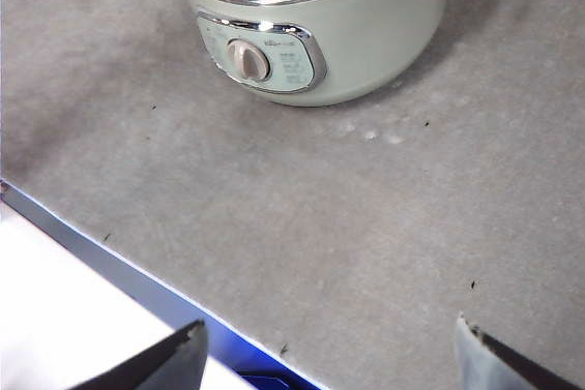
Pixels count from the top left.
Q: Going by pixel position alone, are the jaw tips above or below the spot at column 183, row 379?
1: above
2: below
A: 1
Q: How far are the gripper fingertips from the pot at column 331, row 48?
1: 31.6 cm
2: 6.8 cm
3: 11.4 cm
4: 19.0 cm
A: 1
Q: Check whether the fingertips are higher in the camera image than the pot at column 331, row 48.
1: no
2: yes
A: 1
